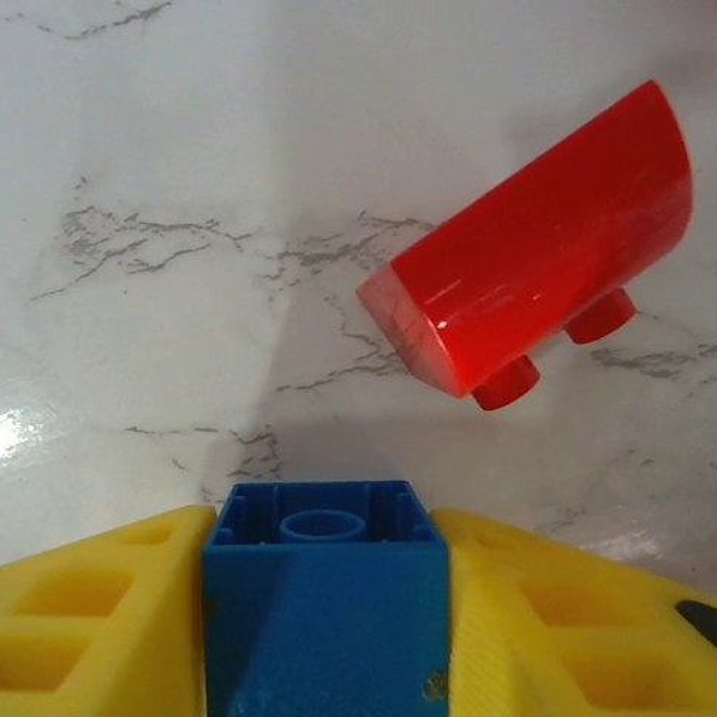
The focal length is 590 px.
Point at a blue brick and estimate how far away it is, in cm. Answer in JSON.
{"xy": [323, 629], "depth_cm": 7.4}
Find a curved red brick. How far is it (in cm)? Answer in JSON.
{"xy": [529, 247], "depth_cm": 5.8}
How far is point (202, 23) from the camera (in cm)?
10.1
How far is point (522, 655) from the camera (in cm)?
5.5
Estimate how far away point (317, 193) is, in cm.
10.3
